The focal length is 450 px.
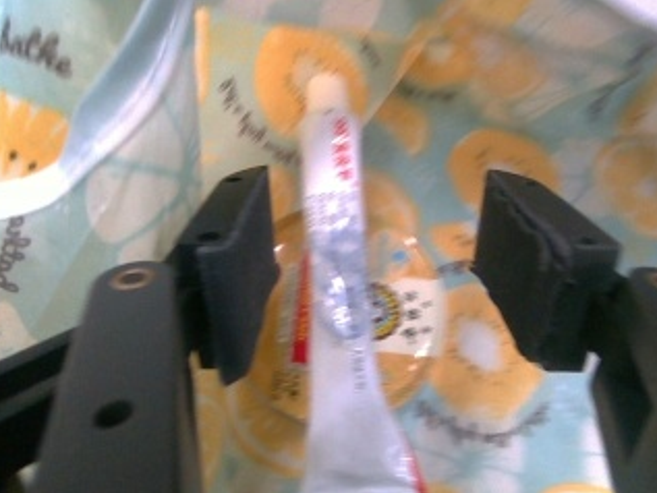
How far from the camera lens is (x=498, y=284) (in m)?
0.104

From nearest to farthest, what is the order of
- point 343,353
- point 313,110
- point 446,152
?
point 343,353
point 313,110
point 446,152

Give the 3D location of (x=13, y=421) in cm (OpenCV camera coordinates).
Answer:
(-4.4, 2.5, 6.5)

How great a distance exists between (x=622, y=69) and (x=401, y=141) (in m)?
0.085

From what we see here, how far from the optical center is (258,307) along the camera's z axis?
10.0 centimetres

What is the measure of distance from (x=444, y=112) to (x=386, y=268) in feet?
0.295

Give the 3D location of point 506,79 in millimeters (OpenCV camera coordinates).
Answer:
(70, -66, 174)

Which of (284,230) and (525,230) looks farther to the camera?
(284,230)

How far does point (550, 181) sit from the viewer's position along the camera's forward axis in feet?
0.622

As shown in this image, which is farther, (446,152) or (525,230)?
(446,152)

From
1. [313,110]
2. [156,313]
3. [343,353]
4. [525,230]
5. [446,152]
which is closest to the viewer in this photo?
[156,313]

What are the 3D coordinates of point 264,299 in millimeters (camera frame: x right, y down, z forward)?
(-15, 12, 106)

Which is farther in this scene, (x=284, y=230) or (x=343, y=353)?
(x=284, y=230)

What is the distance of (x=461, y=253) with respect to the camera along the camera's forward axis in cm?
17.5

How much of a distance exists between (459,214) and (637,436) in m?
0.123

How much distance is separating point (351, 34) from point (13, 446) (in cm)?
15.2

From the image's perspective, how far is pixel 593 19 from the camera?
0.509 feet

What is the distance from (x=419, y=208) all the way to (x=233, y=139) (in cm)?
7.7

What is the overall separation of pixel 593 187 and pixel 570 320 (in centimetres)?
13.4

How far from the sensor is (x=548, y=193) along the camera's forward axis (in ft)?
0.321

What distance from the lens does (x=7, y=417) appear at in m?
0.064

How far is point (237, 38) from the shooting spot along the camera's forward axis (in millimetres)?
158

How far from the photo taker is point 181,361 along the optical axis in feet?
0.204
